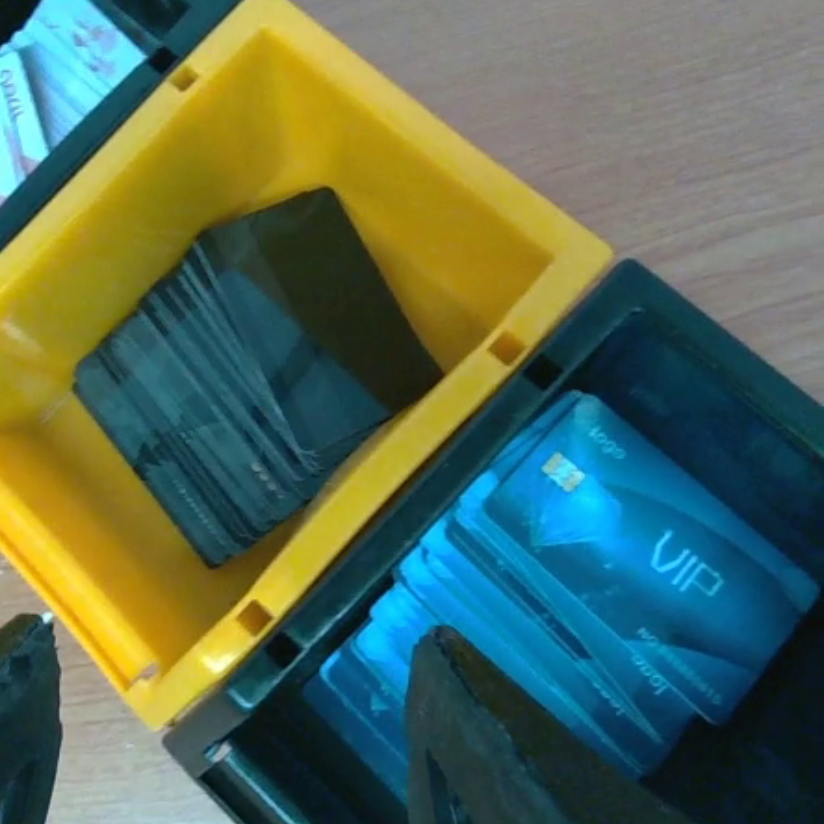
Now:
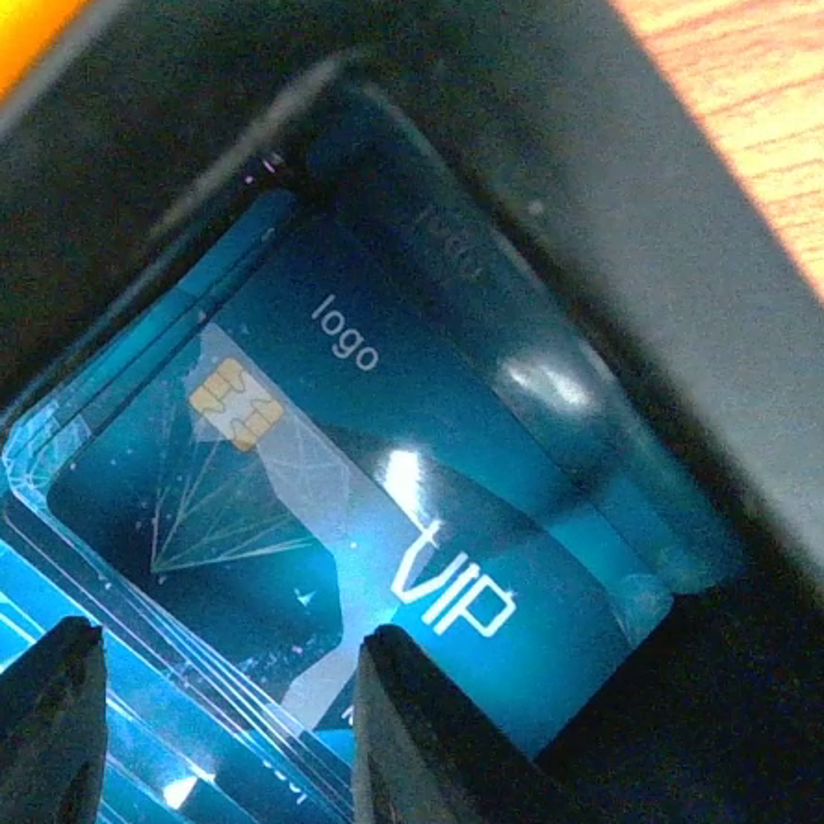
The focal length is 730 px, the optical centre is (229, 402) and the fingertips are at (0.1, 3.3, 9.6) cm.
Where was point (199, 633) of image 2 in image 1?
[558, 578]
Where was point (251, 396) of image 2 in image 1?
[569, 468]
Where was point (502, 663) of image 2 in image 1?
[722, 614]
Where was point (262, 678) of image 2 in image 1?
[592, 606]
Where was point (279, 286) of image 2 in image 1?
[573, 423]
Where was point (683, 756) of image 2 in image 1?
out of view
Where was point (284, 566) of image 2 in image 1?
[594, 548]
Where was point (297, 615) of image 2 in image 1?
[605, 574]
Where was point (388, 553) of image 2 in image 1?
[646, 546]
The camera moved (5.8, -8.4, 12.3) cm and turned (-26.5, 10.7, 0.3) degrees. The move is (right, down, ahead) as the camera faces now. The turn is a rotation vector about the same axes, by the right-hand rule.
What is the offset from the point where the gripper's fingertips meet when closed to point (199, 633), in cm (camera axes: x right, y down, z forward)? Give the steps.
In image 1: (558, 578)
Lens distortion: small
Without the rotation = (558, 578) rotated by (26.5, -10.7, -0.3) degrees = (403, 232)
Shift in y = 232 − 633 = -401 px
Pixels from centre = 232 − 402 = -170 px
Depth = (focal length × move down − pixels from centre × move ahead) / shift = (730 × (-8.4) − (-170) × 12.3) / (-401) = (-6132 − (-2091)) / (-401) = -4041 / (-401) = 10.1 cm
Right of the camera = (x − centre x) × depth / focal length = (199 − 229) × 10.1 / 730 = -0.4 cm
Down from the camera = (y − centre y) × depth / focal length = (633 − 402) × 10.1 / 730 = 3.2 cm
From the fingertips = (right, down, depth) − fingertips = (-0.4, 3.2, 10.1) − (0.1, 3.3, 9.6) = (-0.5, -0.1, 0.5) cm
If I closed now, would that point be between the fingertips? yes
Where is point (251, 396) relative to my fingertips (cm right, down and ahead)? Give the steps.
In image 1: (569, 468)
Lens distortion: small
Without the rotation = (569, 468) rotated by (26.5, -10.7, -0.3) degrees = (429, 122)
Shift in y = 122 − 396 = -274 px
Pixels from centre = 122 − 402 = -280 px
Depth = (focal length × move down − pixels from centre × move ahead) / shift = (730 × (-8.4) − (-280) × 12.3) / (-274) = (-6132 − (-3444)) / (-274) = -2688 / (-274) = 9.8 cm
Right of the camera = (x − centre x) × depth / focal length = (251 − 229) × 9.8 / 730 = 0.3 cm
Down from the camera = (y − centre y) × depth / focal length = (396 − 402) × 9.8 / 730 = -0.1 cm
From the fingertips = (right, down, depth) − fingertips = (0.3, -0.1, 9.8) − (0.1, 3.3, 9.6) = (0.2, -3.4, 0.2) cm
If I closed now, would that point be between the fingertips? no
